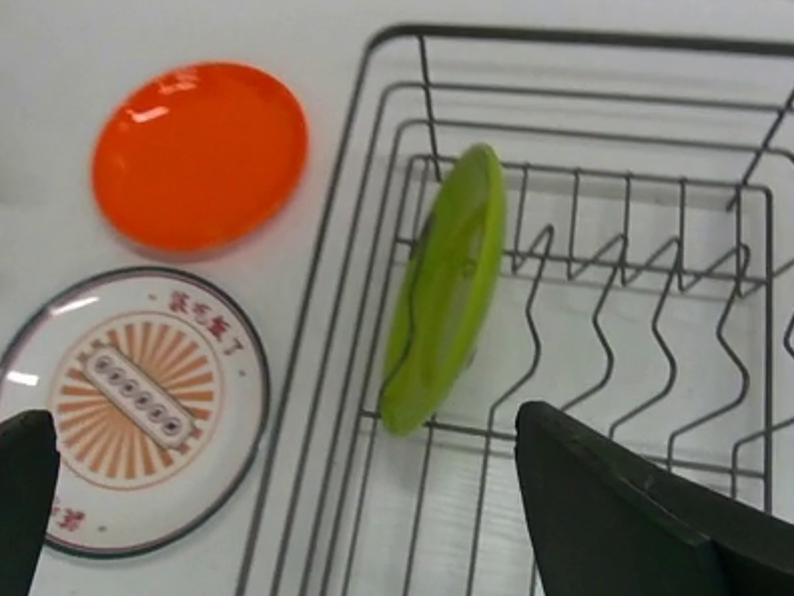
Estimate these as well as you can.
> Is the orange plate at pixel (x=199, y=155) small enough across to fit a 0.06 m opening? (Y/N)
N
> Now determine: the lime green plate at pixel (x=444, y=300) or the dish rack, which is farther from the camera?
Looks like the dish rack.
